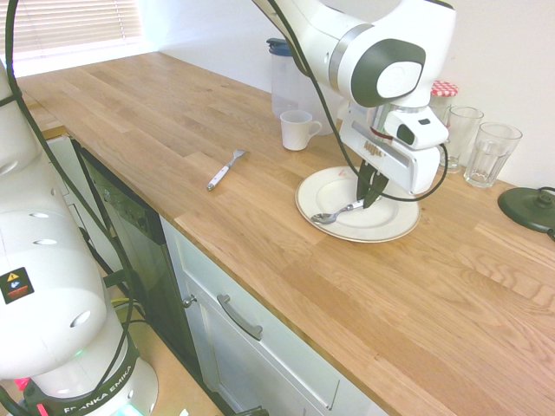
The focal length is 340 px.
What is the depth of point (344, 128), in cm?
63.1
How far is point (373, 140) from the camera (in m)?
0.575
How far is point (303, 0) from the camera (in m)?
0.428
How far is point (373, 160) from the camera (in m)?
0.587
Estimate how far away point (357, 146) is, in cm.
61.2
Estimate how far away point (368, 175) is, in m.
0.616
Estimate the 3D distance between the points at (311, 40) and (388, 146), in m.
0.205
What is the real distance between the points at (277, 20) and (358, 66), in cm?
12.3
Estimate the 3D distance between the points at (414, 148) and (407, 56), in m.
0.139
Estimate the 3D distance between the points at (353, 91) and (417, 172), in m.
0.165
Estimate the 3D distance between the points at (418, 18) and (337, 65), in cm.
10.9
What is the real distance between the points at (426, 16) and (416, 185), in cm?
22.5
